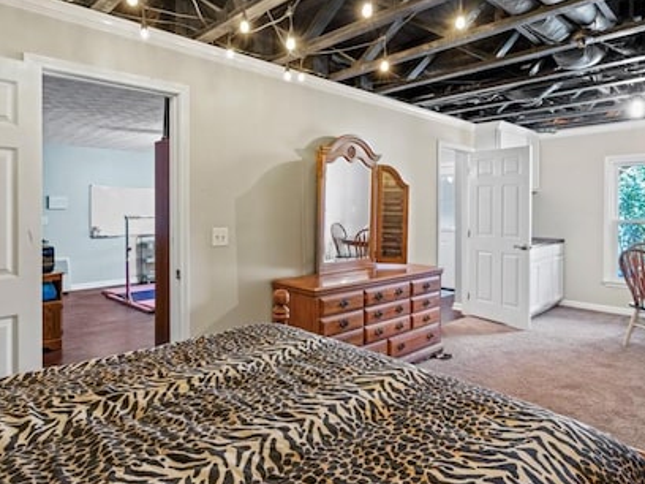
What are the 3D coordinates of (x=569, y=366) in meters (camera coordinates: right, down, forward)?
(2.02, 1.01, 3.81)

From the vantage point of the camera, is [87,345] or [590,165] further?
[590,165]

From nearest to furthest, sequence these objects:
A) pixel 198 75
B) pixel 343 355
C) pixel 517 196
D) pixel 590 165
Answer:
pixel 343 355 → pixel 198 75 → pixel 517 196 → pixel 590 165

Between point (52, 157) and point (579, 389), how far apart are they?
727cm

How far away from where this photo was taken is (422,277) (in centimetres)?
390

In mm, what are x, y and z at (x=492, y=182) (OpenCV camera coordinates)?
(1892, -672, 5049)

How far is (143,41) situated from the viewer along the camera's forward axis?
2.56 m

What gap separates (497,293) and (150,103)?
4.14 m

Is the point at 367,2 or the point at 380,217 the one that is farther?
the point at 380,217

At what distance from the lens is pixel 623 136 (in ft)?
18.3

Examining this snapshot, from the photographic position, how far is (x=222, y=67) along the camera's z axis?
2.94m

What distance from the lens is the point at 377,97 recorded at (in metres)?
4.11

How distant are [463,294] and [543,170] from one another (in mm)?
2262

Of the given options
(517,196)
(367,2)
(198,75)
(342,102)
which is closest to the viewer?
(367,2)

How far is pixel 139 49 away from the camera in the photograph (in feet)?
8.35

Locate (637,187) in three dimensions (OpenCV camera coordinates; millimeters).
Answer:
(3848, -680, 5612)

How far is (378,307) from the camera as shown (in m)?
3.51

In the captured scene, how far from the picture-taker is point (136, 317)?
537cm

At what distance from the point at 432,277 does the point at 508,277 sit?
1427 mm

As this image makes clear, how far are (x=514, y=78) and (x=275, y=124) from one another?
2091 millimetres

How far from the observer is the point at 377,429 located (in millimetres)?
1134

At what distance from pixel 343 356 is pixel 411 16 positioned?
2270 mm

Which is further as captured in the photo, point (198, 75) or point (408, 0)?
point (198, 75)
